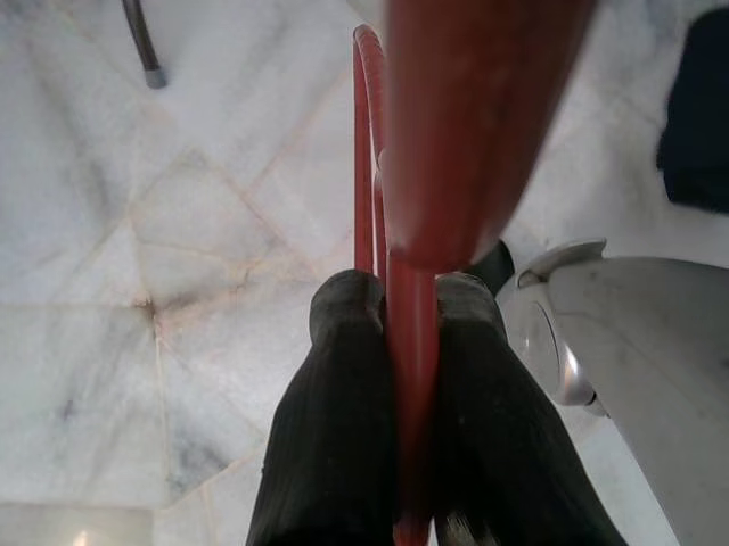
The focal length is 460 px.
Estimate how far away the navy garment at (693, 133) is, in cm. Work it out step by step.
Actual span ≈ 21.9 cm
Opposite edges: (693, 24), (693, 205)
Apparent span = 205 − 24 = 181 px
Depth = focal length × actual span ÷ apparent span = 460 × 21.9 ÷ 181 = 55.7 cm
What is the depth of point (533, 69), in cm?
6.1
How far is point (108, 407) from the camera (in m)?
0.66
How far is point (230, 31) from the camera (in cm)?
59.1
